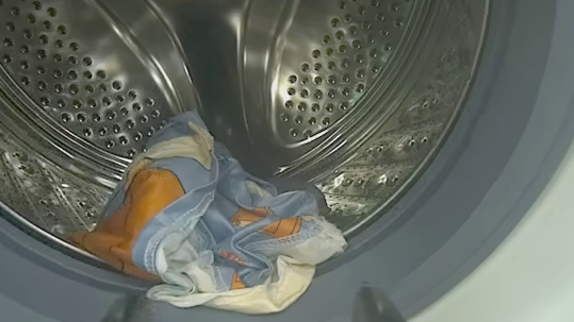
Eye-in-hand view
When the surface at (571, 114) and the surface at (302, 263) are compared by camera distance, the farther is the surface at (302, 263).
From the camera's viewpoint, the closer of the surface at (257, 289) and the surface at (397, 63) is the surface at (257, 289).
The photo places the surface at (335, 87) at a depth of 0.614 m.
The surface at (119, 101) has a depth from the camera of 0.580 m.
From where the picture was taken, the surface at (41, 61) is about 0.551 m away.
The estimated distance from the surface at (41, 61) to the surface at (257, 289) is 0.386 m.
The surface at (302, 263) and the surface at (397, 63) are 0.354 m apart.
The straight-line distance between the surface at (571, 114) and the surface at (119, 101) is 0.462 m.
